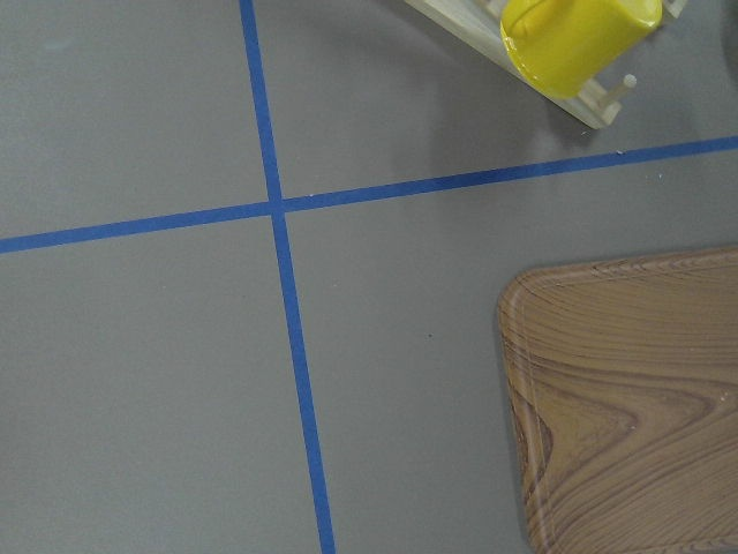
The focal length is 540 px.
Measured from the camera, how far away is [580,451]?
381 mm

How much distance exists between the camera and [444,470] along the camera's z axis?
38.9cm

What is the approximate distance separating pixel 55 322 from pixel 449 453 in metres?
0.298

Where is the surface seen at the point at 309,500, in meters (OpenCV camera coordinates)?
(-0.043, 0.158, 0.383)

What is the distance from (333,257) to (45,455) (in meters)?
0.246

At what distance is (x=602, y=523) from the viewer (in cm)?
38.0

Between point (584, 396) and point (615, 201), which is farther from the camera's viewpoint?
point (615, 201)

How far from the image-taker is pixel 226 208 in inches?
15.44

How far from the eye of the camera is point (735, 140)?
0.418 metres

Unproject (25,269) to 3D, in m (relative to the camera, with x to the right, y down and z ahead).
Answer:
(-0.246, -0.007, 0.382)

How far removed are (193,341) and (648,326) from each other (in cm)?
33.0

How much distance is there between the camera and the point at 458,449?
39.0 cm

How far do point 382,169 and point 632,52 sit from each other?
219mm

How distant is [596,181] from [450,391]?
0.195m

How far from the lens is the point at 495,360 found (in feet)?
1.297

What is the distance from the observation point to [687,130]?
0.416 meters

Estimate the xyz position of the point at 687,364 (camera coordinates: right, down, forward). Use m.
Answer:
(0.232, 0.062, 0.389)

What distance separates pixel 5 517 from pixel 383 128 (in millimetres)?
388

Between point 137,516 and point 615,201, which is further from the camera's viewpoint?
point 615,201

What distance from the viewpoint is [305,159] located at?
15.66 inches
